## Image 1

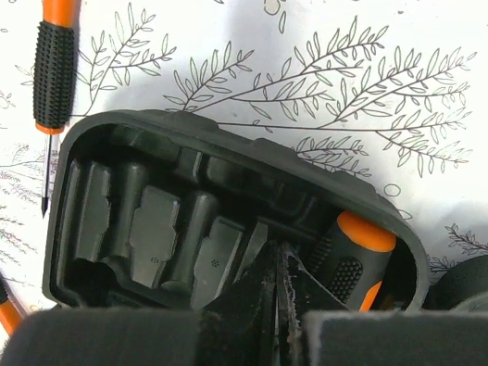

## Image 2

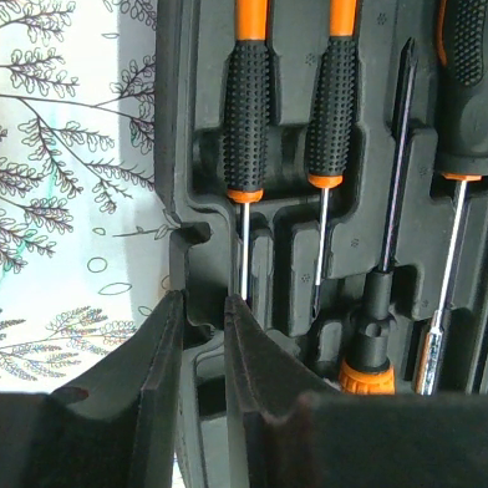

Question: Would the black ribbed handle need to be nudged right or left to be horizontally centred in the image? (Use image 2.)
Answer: left

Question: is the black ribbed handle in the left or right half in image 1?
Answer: left

